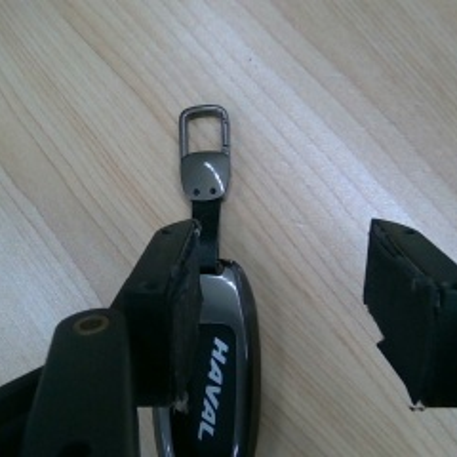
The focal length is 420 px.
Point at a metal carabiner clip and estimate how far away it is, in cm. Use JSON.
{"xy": [206, 166], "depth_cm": 16.8}
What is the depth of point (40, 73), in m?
0.19
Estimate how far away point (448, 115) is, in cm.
17.4
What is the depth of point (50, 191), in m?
0.18
